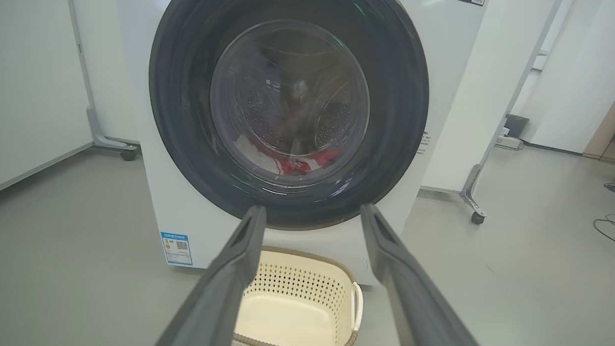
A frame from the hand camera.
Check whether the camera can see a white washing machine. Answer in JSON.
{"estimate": true}
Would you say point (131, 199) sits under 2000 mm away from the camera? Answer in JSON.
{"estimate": true}
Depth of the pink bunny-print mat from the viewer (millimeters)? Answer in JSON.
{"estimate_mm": null}
